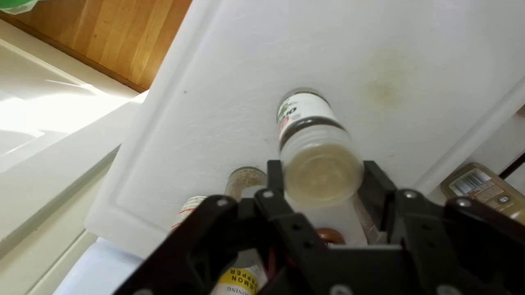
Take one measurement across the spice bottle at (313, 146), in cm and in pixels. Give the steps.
Actual span: about 4.1 cm
Edge pixels: (280, 152), (351, 141)
Span in pixels = sqrt((351 - 280)^2 + (152 - 141)^2) = 72 px
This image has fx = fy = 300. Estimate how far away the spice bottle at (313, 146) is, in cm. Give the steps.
Depth = focal length * actual span / span in pixels = 300 * 4.1 / 72 = 17.1 cm
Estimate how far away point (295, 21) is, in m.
0.246
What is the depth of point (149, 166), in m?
0.309
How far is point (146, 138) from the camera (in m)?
0.297
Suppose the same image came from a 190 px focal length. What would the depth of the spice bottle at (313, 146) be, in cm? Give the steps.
Depth = focal length * actual span / span in pixels = 190 * 4.1 / 72 = 10.8 cm
